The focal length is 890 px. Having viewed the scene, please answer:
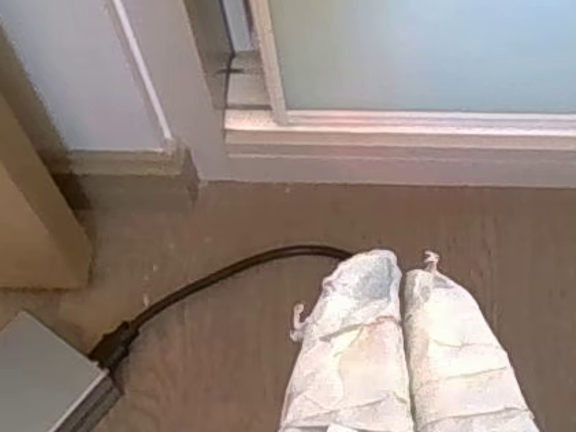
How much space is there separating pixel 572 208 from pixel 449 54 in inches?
8.31

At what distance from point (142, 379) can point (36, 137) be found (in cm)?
23.6

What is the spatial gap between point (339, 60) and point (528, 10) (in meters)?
0.158

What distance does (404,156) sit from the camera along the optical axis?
83.7 cm

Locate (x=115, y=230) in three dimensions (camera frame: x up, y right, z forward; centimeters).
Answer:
(-1.6, -16.6, 87.0)

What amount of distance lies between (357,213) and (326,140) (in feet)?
0.257

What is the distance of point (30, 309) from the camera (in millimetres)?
832

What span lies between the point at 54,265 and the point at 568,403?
1.509 feet

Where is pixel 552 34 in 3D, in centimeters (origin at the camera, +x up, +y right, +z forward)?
(13.9, 20.6, 70.6)

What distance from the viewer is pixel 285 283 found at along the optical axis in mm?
824

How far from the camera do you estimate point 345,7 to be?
70.5 centimetres

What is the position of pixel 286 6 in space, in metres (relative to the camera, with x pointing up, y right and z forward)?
(0.160, 0.000, 0.710)

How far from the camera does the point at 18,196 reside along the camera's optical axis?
0.677 meters

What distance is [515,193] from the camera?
851mm

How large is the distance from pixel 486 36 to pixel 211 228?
1.024ft

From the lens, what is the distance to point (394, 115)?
82.1 centimetres

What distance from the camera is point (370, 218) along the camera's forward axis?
0.851 m

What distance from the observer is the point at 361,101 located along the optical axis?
2.666ft
